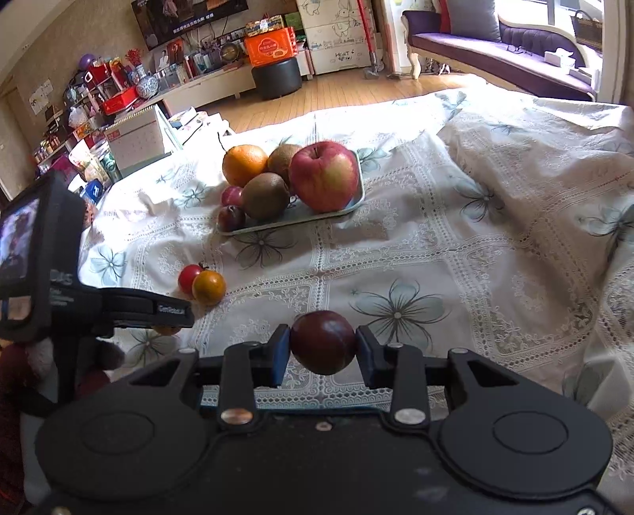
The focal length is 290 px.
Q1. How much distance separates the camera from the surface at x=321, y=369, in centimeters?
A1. 12 centimeters.

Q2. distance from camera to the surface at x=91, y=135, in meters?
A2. Estimated at 2.45 meters.

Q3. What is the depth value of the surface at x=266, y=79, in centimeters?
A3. The depth is 200 centimeters.

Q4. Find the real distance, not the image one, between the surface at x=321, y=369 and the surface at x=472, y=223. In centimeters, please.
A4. They're about 24 centimeters apart.

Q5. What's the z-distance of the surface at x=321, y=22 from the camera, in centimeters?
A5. That's 199 centimeters.

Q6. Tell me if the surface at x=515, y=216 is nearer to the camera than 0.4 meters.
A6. Yes

